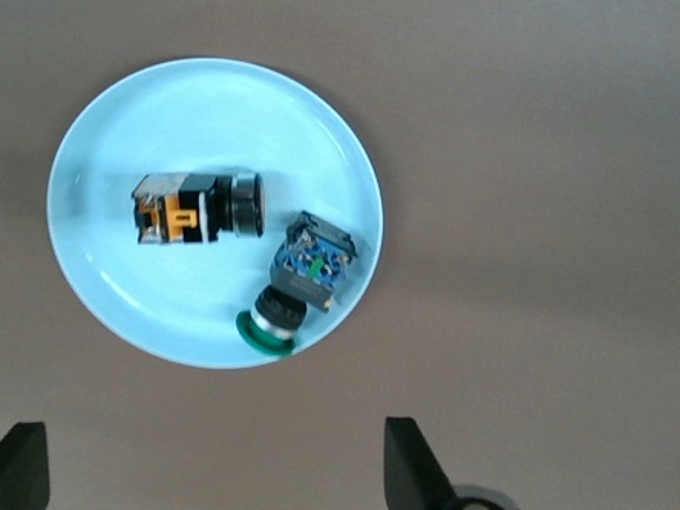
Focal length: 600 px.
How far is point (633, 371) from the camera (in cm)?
36.7
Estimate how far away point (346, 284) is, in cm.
34.1
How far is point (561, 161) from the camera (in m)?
0.320
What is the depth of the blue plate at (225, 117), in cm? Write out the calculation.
Actual size ≈ 18.4 cm
Edge pixels: (48, 212), (382, 212)
Apparent size = 382 − 48 = 334 px
Depth = focal length × actual size ÷ apparent size = 600 × 18.4 ÷ 334 = 33.1 cm
